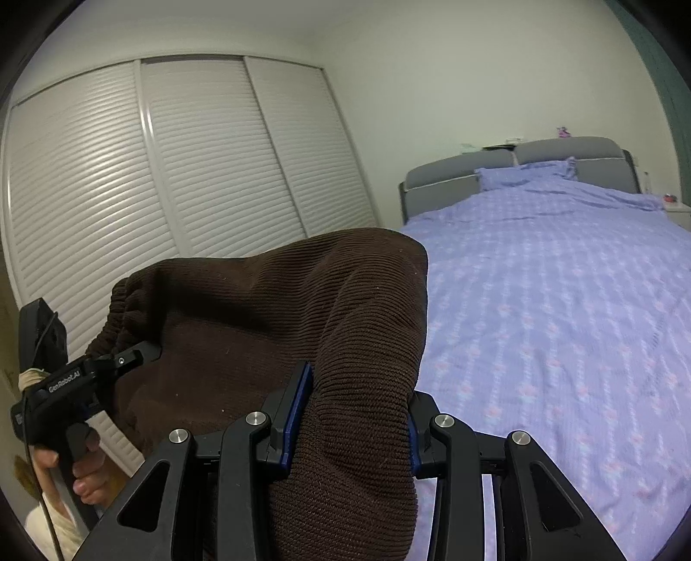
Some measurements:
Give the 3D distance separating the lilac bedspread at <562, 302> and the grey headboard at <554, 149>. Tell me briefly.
1412 millimeters
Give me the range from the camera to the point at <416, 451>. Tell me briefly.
Around 66 millimeters.
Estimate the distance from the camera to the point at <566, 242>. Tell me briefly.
Estimated at 571 millimeters.
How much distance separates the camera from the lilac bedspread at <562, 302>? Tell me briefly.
Looks like 391 millimeters.
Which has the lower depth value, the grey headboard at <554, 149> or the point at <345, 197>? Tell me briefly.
That would be the grey headboard at <554, 149>.
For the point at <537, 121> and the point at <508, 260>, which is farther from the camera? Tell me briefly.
The point at <537, 121>, by depth.
